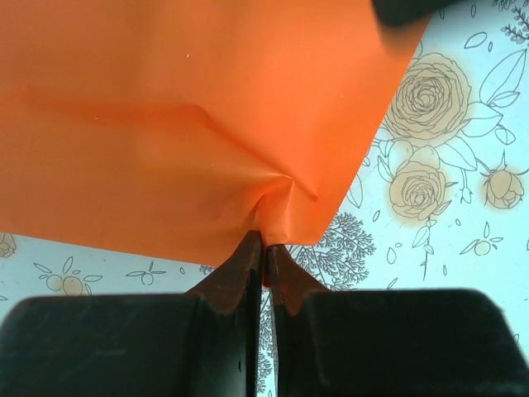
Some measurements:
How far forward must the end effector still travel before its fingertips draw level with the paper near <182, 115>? The paper near <182, 115> is 0.041 metres ahead.
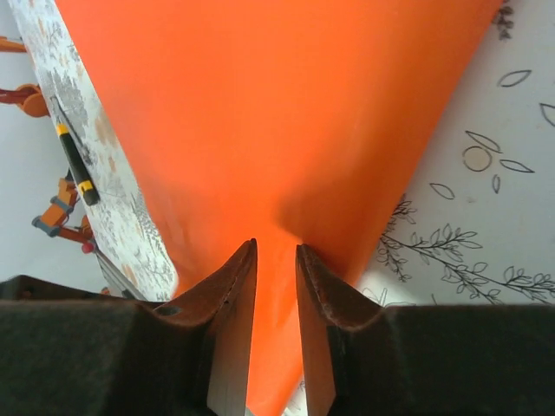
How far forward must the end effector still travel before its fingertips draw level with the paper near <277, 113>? The paper near <277, 113> is 0.039 metres ahead.
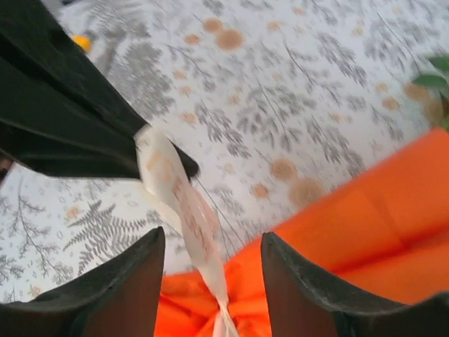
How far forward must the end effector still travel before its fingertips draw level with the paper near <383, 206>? The paper near <383, 206> is 0.086 metres ahead.
